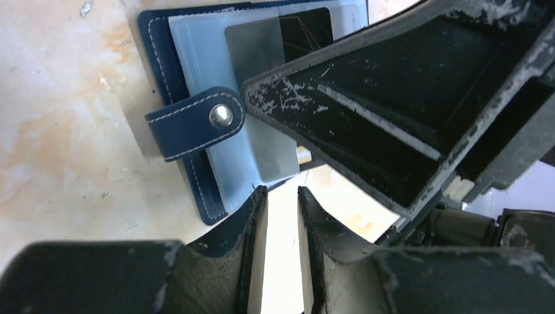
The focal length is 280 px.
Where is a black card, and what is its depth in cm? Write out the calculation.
Location: (270, 42)
Opposite edges: (231, 57), (331, 32)
Size in pixels = √((331 - 231)² + (57 - 32)²) = 103 px
Actual size ≈ 5.4 cm
Distance = focal length · actual size / size in pixels = 280 · 5.4 / 103 = 14.7 cm
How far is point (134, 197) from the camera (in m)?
0.126
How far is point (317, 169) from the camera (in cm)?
20.6
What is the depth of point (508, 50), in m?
0.074
